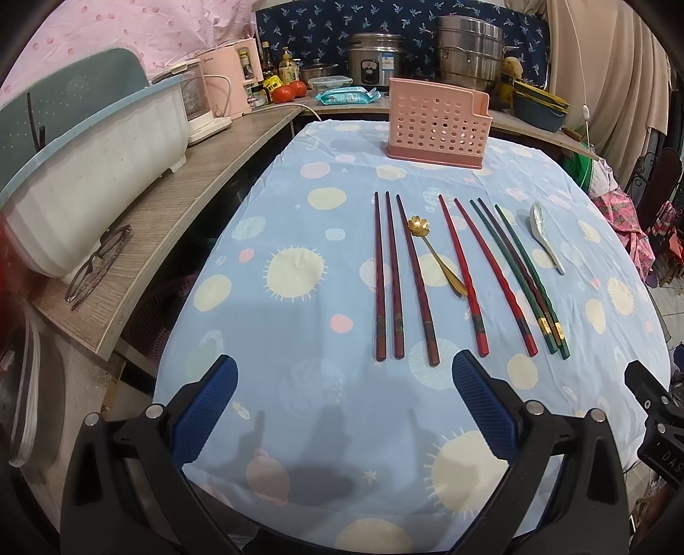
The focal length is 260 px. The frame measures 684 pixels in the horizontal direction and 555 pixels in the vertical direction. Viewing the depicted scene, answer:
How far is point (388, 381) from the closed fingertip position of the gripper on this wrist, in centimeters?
8.1

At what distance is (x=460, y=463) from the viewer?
0.138 metres

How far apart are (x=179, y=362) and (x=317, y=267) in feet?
0.552

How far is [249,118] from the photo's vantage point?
58.4 centimetres

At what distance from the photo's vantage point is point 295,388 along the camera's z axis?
18.6cm

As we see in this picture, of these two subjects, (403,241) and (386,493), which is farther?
(403,241)

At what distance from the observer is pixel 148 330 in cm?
43.5

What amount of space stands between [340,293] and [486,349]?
141mm

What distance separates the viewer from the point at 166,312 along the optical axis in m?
0.492

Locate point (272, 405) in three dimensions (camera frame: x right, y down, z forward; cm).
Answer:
(-5.3, 9.8, 17.7)

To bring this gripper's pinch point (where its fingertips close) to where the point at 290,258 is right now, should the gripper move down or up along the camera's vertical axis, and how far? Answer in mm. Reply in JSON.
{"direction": "up", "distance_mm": 55}

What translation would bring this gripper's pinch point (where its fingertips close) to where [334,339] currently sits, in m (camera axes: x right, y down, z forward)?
(-0.007, 0.017, 0.084)

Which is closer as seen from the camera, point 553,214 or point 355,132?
point 553,214

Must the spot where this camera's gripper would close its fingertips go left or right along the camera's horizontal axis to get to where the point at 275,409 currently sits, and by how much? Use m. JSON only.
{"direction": "left", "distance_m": 0.050}

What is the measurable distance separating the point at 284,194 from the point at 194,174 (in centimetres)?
16.8

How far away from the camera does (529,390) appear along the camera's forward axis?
165 mm

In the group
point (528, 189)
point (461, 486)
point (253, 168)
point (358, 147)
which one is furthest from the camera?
point (253, 168)

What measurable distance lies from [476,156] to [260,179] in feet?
1.271

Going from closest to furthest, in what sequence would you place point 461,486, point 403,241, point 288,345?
point 461,486, point 288,345, point 403,241

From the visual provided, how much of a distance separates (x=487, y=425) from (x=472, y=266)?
215 millimetres

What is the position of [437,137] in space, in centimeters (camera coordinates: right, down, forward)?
(16.2, -23.8, 38.2)

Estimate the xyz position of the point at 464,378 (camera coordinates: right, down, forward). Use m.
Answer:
(0.052, 0.043, 0.097)

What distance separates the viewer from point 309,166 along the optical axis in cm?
41.0

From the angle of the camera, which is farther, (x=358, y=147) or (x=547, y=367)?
(x=358, y=147)

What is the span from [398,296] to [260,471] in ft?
0.615

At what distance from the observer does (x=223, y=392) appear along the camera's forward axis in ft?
0.309

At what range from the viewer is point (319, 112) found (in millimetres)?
674
